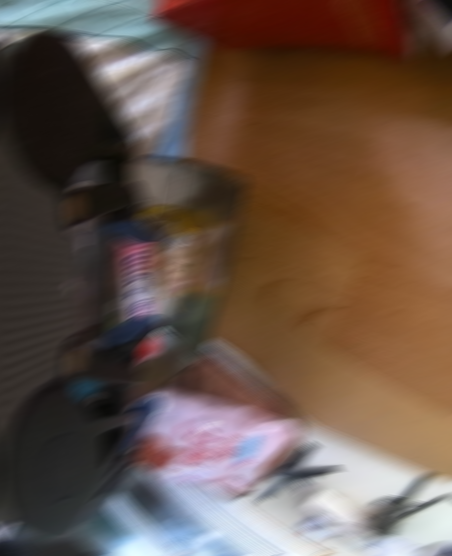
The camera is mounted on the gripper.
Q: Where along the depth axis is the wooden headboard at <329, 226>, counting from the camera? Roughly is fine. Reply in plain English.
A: The wooden headboard at <329, 226> sits about 195 millimetres away.
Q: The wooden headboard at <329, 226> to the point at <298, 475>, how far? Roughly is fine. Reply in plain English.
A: I get 344 millimetres.
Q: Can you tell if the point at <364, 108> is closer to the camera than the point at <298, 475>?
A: Yes
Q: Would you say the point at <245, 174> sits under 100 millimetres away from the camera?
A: No
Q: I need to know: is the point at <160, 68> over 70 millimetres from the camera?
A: Yes
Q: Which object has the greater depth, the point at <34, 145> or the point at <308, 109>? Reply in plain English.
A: The point at <308, 109> is further away.
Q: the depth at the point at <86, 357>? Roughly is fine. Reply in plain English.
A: Maybe 63 millimetres.
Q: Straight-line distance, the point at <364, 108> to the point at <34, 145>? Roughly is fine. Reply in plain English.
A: roughly 220 millimetres
